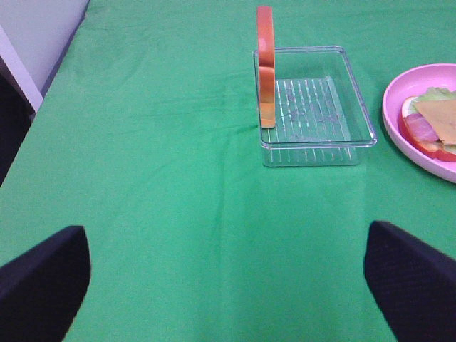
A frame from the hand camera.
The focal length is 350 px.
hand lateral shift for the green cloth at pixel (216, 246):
Left 8 mm.
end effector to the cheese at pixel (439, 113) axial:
331 mm.
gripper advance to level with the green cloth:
221 mm.
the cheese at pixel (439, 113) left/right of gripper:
Right.
